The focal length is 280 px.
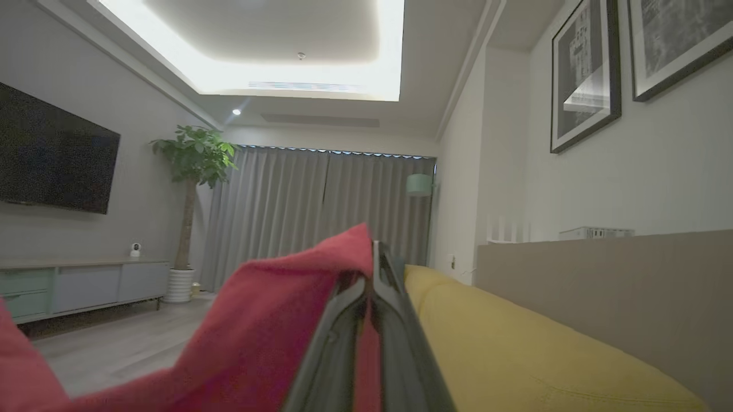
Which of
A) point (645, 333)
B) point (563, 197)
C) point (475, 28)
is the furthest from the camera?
point (475, 28)

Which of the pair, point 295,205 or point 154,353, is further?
point 295,205

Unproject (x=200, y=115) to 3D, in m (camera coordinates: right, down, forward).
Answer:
(-2.107, -1.431, 3.526)

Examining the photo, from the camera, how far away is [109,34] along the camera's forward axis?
7.406ft

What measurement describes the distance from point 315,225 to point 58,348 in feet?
8.490

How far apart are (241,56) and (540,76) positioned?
2641 millimetres

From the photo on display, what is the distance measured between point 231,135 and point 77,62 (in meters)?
1.943

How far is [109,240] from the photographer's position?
2.525 m

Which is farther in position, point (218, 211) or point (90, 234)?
point (218, 211)

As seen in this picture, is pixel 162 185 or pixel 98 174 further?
pixel 162 185

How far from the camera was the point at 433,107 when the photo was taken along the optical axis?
304.2 centimetres

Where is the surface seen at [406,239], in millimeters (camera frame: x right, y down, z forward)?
(519, 137, 3668)

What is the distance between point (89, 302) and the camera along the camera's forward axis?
204.8 centimetres

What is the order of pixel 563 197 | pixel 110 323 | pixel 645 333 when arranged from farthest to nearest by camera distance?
pixel 110 323 → pixel 563 197 → pixel 645 333

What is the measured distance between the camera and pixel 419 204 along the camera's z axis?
145.64 inches

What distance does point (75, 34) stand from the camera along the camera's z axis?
204.9cm

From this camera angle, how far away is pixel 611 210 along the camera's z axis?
3.182 feet

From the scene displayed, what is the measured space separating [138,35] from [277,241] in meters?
2.492

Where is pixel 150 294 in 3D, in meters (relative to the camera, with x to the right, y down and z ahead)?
(-2.043, 0.621, 2.625)

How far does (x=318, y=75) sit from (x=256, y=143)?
1.557 m

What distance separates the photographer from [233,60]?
280.4cm

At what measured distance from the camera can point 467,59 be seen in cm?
214.5

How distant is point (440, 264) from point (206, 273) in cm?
315.1
